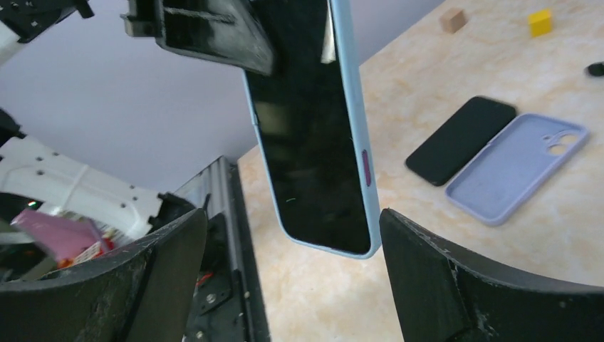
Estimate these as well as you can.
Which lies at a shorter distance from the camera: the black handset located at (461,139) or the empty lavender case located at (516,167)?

the empty lavender case

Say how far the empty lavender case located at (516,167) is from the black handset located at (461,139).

approximately 7.9cm

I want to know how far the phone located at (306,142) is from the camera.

approximately 17.1cm

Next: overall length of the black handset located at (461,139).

approximately 14.7cm

